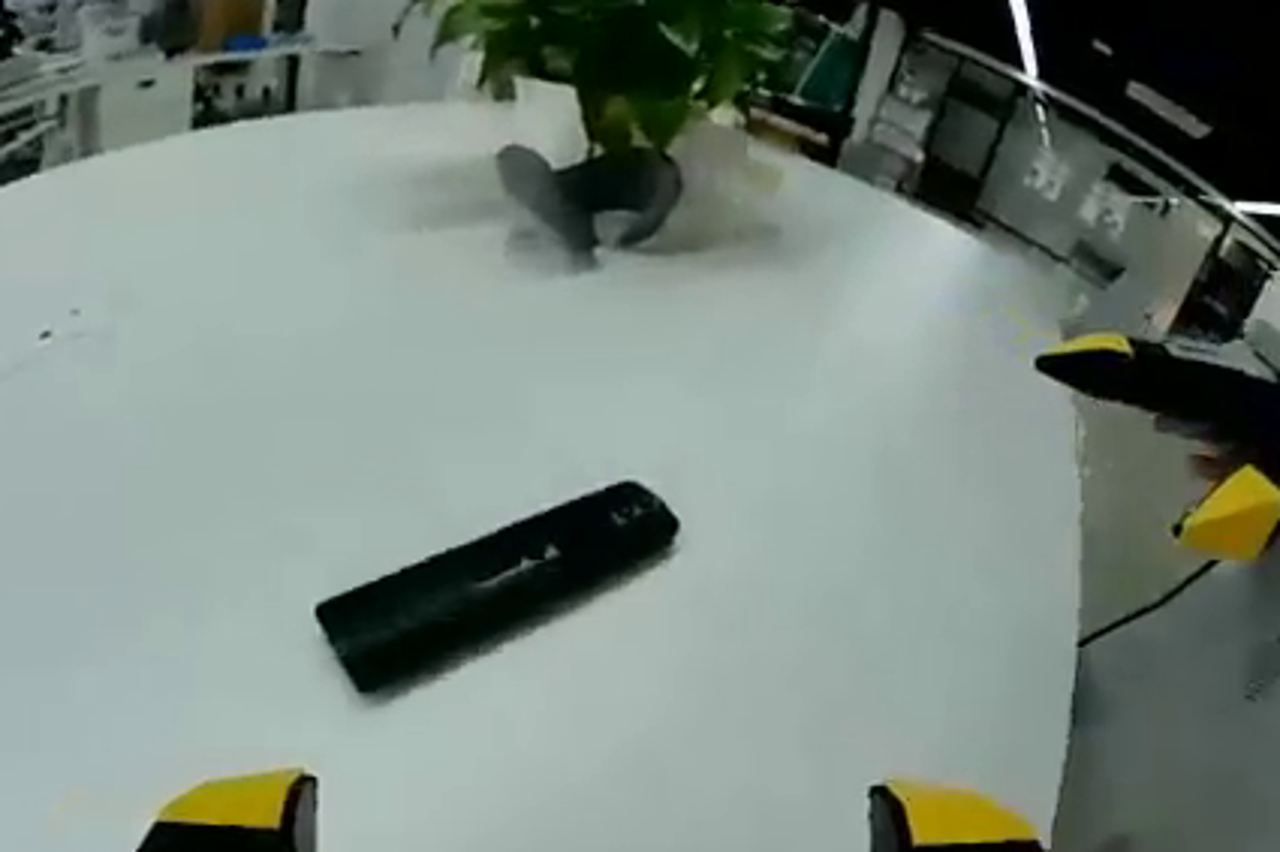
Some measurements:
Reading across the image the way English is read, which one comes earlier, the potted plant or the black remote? The black remote
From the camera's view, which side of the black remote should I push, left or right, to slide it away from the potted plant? Right
